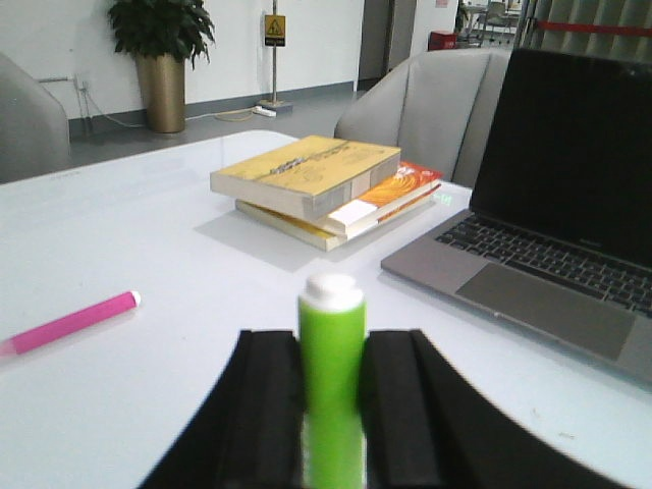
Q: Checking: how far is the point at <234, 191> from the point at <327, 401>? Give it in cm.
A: roughly 47.4 cm
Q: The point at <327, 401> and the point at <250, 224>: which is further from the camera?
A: the point at <250, 224>
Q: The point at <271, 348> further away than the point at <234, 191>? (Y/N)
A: N
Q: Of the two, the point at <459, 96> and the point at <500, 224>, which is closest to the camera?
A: the point at <500, 224>
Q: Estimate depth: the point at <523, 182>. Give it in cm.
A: roughly 60.6 cm
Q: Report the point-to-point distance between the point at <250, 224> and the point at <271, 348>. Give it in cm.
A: roughly 48.7 cm
